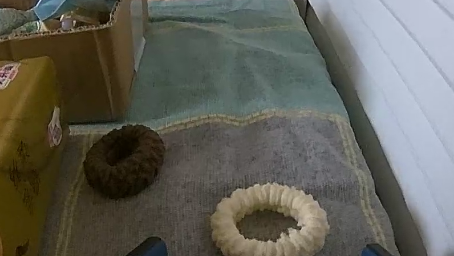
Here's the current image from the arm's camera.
Prompt: Would someone who claims the cream scrunchie at <296, 246> lies right of the image centre be mistaken?
Response: No.

Prompt: Would moving the gripper rightward in the image take it from the cream scrunchie at <296, 246> toward the dark scrunchie at <122, 163>?
Response: No.

Prompt: Would the cardboard box at <96, 60> be on the left or right hand side of a person looking over the camera's shoulder?
Response: Left.

Prompt: Suppose the picture is rotated 270 degrees counterclockwise. Is the cardboard box at <96, 60> then in the bottom or top half?
Response: Top.

